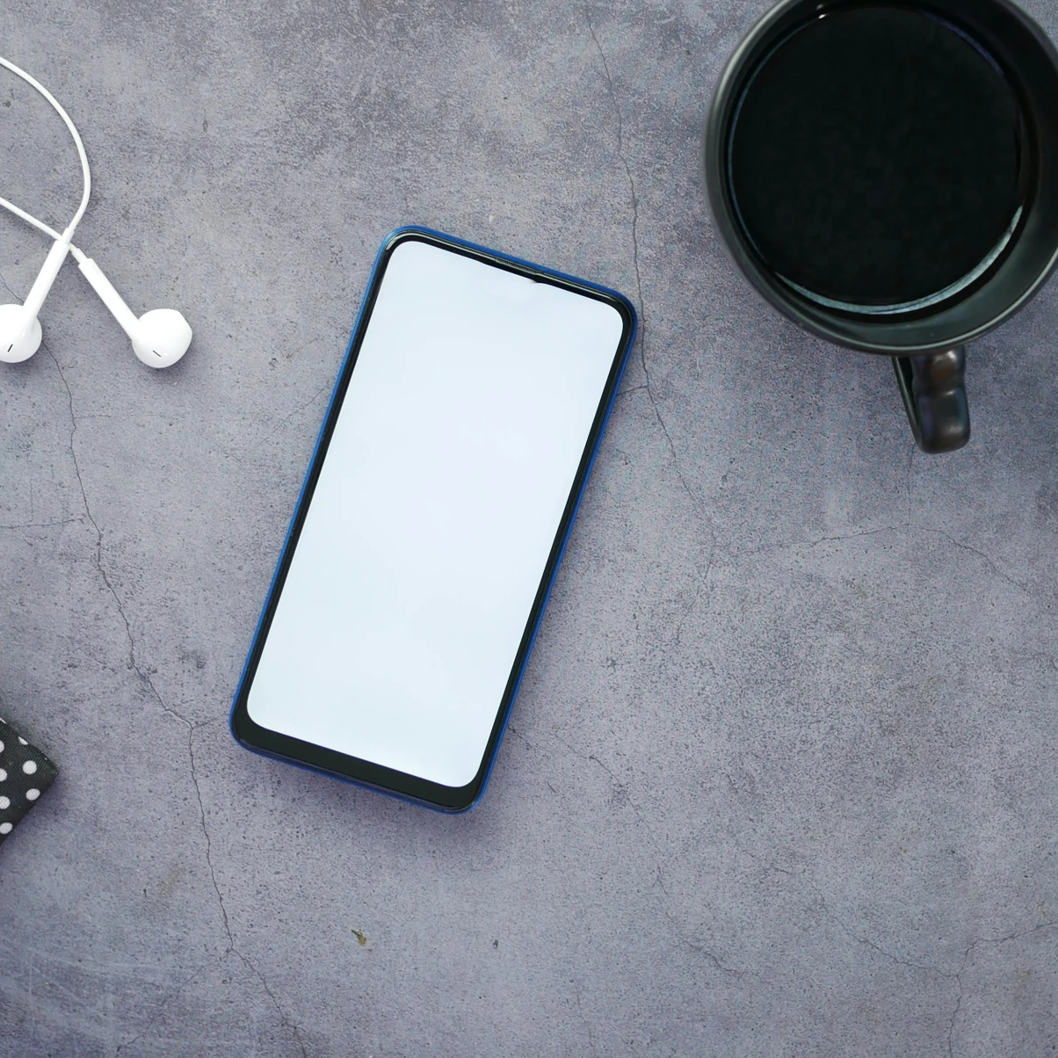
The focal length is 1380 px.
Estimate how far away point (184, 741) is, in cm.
40.9
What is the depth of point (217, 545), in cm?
40.9
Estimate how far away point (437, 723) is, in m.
0.403
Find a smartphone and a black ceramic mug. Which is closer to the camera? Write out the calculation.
Smartphone: pixel (433, 518), depth ≈ 39.9 cm
Black ceramic mug: pixel (898, 170), depth ≈ 34.3 cm
Comparison: 34.3 < 39.9
Answer: black ceramic mug
